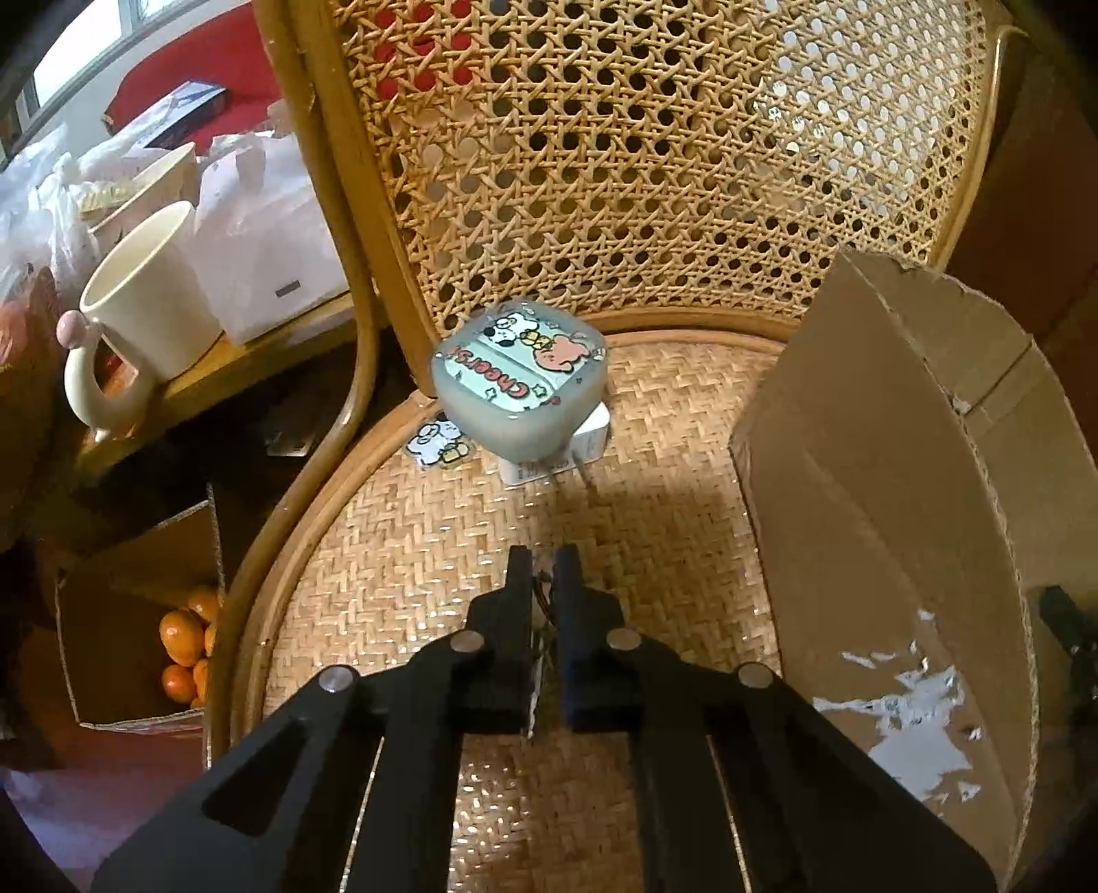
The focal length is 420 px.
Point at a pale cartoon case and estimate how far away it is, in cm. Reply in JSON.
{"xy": [520, 381], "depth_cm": 13.4}
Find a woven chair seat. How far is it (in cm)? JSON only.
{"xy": [412, 549], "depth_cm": 15.8}
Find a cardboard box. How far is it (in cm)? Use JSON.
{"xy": [893, 481], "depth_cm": 8.3}
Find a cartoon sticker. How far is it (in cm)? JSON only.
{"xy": [440, 443], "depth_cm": 18.3}
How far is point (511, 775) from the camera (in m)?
0.113
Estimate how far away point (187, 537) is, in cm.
30.8
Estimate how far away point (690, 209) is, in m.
0.163
